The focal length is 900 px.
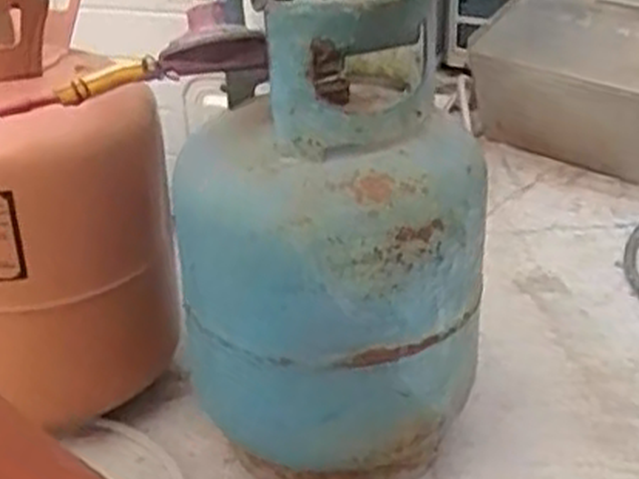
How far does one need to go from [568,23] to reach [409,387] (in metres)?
0.974

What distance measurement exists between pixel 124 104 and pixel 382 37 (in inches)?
12.16

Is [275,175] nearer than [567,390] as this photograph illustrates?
Yes

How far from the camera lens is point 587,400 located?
868 millimetres

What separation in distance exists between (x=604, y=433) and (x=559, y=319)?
0.203 meters

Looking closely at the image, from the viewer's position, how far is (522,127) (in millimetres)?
1430

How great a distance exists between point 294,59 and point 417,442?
32.0 cm

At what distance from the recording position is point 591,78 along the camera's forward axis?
124.7 centimetres

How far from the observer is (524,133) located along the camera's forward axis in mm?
1430

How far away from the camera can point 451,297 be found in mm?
672

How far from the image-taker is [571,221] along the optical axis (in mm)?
1206

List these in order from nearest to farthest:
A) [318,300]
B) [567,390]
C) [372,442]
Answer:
[318,300]
[372,442]
[567,390]

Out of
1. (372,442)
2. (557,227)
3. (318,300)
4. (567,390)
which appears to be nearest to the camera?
(318,300)

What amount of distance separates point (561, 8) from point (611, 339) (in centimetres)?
78.2

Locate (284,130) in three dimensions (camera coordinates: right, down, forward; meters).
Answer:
(-0.025, -0.077, 0.634)

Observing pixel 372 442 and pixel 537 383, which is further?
pixel 537 383

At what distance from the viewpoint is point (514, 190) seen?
1.292 metres

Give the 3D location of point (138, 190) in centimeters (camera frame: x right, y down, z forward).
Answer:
(-17.2, -4.6, 85.4)

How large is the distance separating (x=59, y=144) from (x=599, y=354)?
579 millimetres

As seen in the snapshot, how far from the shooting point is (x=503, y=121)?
145.6 centimetres

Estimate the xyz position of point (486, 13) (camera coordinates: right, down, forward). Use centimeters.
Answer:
(32.3, -43.6, 172.7)

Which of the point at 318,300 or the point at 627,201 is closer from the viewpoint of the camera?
the point at 318,300

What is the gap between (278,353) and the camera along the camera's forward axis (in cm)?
65.9
